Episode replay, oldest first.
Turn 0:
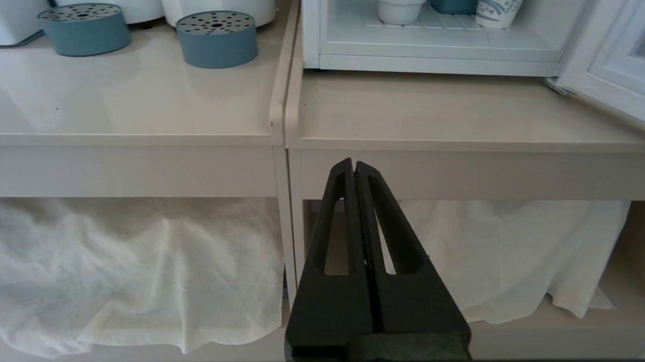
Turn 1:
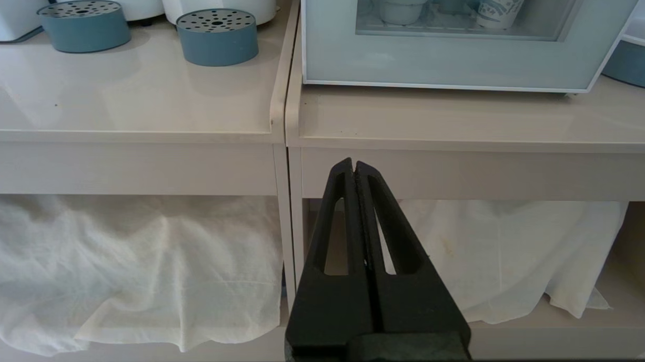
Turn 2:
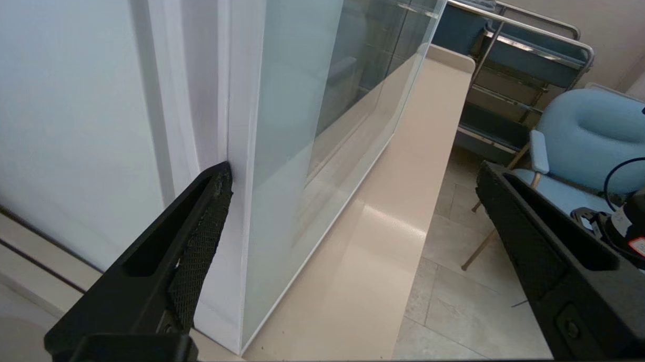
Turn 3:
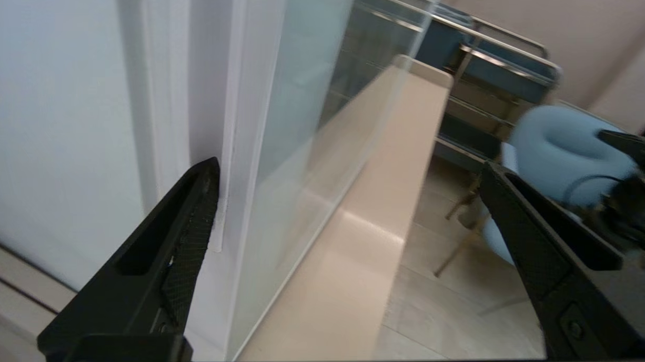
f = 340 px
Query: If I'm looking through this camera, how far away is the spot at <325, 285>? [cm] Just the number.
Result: 35.7
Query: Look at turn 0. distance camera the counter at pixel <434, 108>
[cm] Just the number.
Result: 43.8
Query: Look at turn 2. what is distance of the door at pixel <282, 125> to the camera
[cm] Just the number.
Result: 13.5
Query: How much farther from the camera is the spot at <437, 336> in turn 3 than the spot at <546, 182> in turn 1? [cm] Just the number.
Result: 109.3
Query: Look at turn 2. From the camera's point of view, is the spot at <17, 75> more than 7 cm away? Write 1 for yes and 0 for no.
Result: 1
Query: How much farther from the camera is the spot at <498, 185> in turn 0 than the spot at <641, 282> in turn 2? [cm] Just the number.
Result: 36.6
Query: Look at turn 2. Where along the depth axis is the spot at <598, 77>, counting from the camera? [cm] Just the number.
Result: 215.0
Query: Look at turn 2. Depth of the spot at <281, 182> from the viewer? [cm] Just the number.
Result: 16.1
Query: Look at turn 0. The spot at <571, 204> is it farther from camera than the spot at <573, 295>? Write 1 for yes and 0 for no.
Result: 0
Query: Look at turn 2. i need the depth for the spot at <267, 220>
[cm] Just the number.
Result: 16.6
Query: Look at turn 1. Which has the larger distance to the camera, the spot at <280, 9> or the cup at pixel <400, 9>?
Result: spot at <280, 9>
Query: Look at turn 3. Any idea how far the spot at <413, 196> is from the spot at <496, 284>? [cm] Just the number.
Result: 168.2
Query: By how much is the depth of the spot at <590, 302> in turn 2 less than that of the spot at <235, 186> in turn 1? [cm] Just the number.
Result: 37.0
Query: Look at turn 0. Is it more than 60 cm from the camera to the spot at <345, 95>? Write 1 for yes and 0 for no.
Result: 0
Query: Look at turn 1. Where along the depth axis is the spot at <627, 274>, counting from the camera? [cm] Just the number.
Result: 83.5
